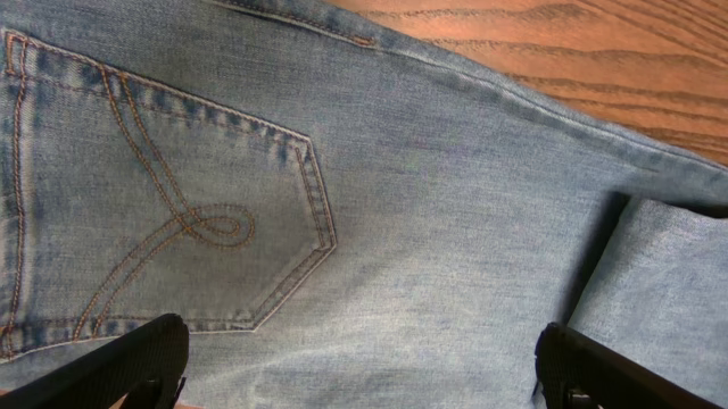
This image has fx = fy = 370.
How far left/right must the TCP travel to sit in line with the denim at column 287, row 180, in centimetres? 4.0 centimetres left.
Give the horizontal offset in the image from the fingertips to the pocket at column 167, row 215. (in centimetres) 10.2 centimetres left.
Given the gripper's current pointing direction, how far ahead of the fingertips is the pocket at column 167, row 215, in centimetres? ~9.8 centimetres.
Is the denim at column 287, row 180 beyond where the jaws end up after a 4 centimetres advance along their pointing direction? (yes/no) Yes.
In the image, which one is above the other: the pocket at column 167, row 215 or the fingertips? The pocket at column 167, row 215.
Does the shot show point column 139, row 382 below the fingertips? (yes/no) Yes.
